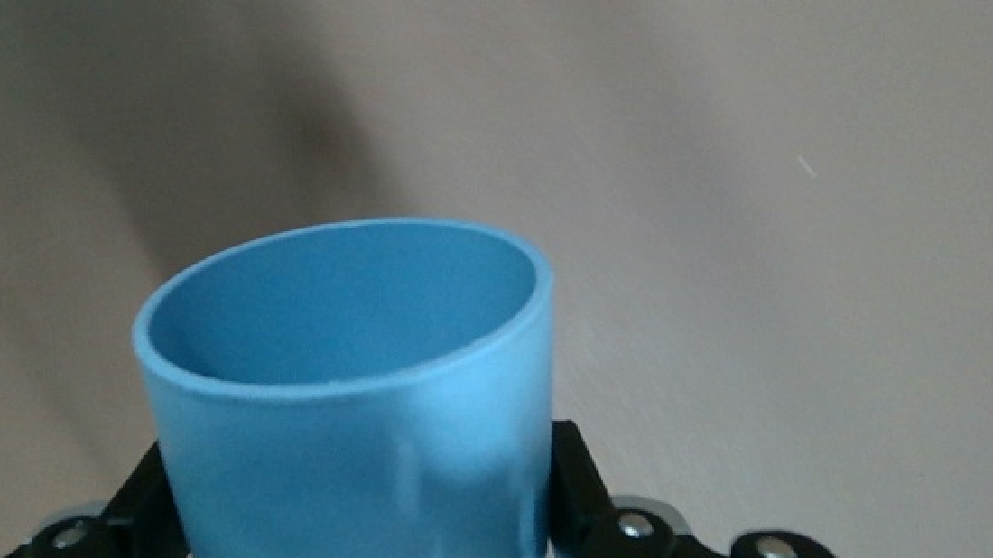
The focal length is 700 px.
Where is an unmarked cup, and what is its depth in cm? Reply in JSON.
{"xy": [361, 481], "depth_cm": 11.7}
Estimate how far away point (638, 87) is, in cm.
27.1
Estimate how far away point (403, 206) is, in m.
0.27
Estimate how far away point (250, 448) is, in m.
0.12
